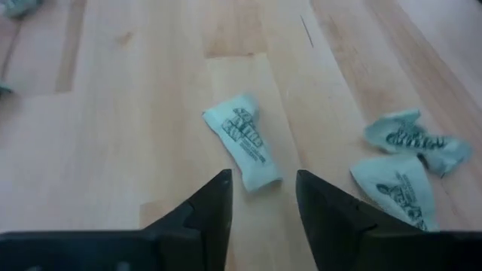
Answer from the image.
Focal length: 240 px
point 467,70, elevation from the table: 0.0 inches
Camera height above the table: 5.0 inches
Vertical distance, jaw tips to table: 0.8 inches
